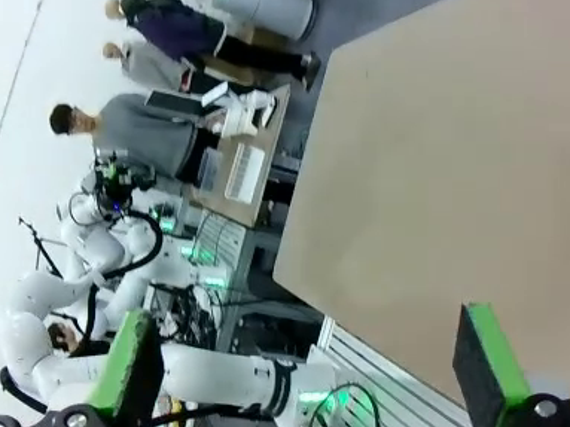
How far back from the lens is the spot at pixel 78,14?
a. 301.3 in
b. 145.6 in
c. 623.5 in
b

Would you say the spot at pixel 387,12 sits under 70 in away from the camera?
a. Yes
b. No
b

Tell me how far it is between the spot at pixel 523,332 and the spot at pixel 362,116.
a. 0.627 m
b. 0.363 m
a

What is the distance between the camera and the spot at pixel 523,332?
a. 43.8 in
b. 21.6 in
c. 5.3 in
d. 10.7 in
b

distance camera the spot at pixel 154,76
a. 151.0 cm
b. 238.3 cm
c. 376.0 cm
c

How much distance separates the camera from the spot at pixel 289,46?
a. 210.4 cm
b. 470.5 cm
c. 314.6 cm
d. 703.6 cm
b

